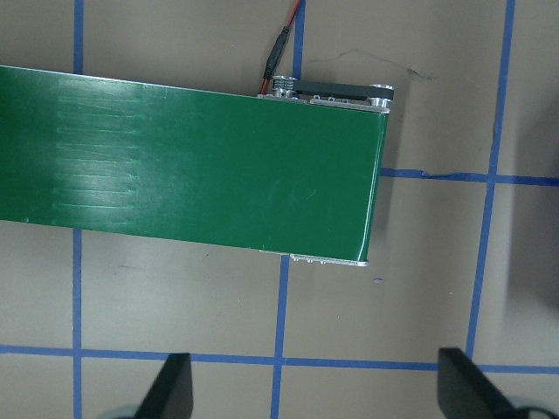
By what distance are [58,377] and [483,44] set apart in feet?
2.097

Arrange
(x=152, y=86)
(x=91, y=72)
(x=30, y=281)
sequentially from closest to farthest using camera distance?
(x=152, y=86)
(x=91, y=72)
(x=30, y=281)

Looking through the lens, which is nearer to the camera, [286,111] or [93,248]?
[286,111]

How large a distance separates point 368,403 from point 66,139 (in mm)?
463

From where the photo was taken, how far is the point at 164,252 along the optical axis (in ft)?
1.560

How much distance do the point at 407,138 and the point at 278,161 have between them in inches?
6.58

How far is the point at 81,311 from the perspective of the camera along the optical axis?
482mm

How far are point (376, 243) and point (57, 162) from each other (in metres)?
0.354

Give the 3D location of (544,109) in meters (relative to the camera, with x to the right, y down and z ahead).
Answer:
(0.302, -0.113, 0.467)

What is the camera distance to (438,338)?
0.501 m

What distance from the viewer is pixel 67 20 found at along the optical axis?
0.438m

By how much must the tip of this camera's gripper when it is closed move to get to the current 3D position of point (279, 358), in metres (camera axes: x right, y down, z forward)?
(-0.017, 0.127, 0.338)

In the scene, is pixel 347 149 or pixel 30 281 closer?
pixel 347 149

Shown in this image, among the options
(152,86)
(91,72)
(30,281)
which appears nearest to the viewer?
(152,86)

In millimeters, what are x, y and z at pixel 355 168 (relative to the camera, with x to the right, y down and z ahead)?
(71, -38, 401)

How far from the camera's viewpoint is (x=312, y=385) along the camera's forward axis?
0.504 metres

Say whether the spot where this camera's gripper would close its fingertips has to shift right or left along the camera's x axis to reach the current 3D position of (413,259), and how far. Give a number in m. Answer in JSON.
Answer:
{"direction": "right", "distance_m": 0.144}

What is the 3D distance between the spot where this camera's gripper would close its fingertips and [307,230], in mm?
248

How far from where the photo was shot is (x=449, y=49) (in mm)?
455

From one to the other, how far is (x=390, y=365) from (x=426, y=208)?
0.201 m

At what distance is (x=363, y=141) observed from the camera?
1.305 ft

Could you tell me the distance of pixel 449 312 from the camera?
0.497m

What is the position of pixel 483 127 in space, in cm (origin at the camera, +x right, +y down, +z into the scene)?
(23.0, -9.3, 46.8)

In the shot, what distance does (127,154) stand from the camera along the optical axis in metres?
0.395

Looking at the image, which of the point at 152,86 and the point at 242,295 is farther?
the point at 242,295

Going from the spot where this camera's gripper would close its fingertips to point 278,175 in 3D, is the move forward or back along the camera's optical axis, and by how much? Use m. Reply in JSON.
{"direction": "forward", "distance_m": 0.240}

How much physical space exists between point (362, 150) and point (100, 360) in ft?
1.311
